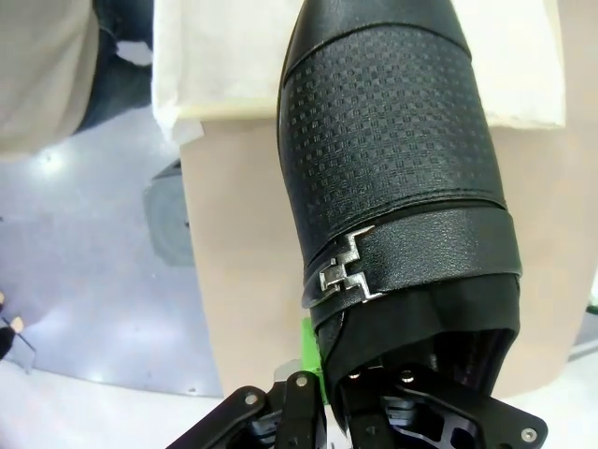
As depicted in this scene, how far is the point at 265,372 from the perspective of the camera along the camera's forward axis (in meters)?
0.445

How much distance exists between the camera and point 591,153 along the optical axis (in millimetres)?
335

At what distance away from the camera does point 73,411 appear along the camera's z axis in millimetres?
1486

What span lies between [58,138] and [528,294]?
733 millimetres

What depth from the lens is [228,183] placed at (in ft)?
1.175

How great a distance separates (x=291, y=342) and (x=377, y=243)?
0.358 m

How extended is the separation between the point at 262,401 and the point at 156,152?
4.154 feet

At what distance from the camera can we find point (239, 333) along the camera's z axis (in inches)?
16.64

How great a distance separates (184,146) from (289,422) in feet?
1.078

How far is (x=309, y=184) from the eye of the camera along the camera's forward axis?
0.362ft

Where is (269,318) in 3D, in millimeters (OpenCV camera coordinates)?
(-45, 95, 414)

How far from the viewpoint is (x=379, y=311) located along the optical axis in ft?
0.302

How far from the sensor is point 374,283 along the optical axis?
3.65 inches

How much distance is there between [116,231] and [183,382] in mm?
802

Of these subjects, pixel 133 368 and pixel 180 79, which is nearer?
pixel 180 79

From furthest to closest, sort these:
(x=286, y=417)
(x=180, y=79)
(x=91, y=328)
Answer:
(x=91, y=328) > (x=180, y=79) > (x=286, y=417)

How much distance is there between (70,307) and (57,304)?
0.094 meters

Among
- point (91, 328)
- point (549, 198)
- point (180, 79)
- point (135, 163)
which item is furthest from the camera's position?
point (91, 328)

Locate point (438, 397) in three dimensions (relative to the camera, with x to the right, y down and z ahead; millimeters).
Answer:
(38, 44, 84)

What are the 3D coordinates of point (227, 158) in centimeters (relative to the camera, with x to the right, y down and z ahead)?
(-8.4, -9.0, 34.9)

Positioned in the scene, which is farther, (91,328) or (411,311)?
(91,328)

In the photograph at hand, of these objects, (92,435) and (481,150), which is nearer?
(481,150)

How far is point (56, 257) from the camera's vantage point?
1.311 m
